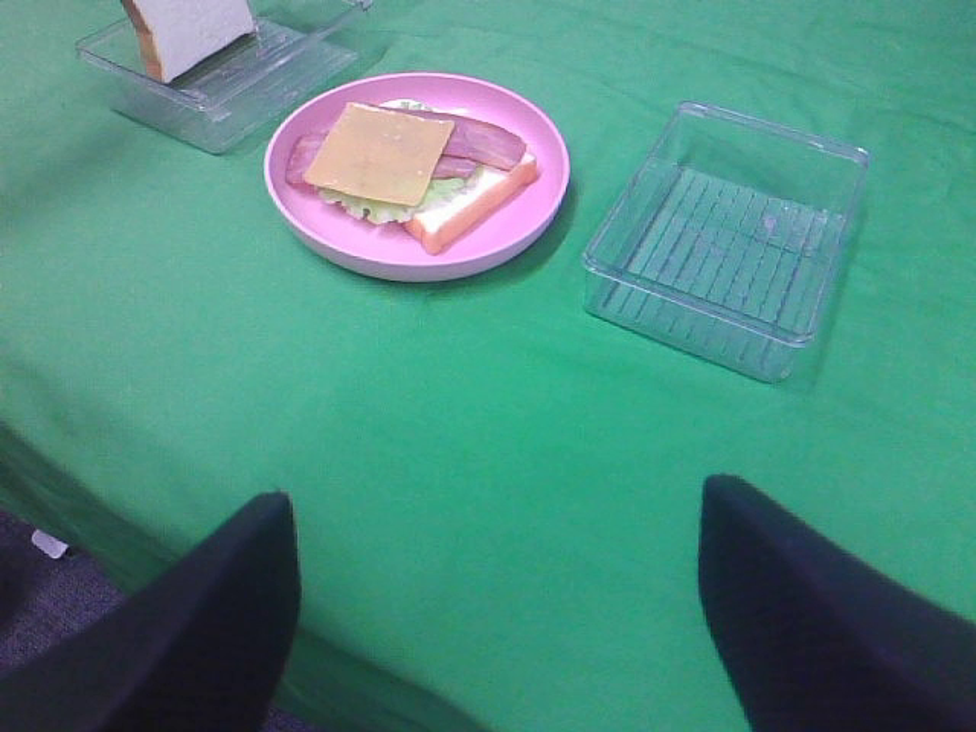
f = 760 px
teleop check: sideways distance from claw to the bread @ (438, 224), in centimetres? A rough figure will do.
That's 2 cm to the left.
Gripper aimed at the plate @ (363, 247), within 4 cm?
No
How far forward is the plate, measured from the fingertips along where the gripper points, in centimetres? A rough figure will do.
Approx. 38 cm.
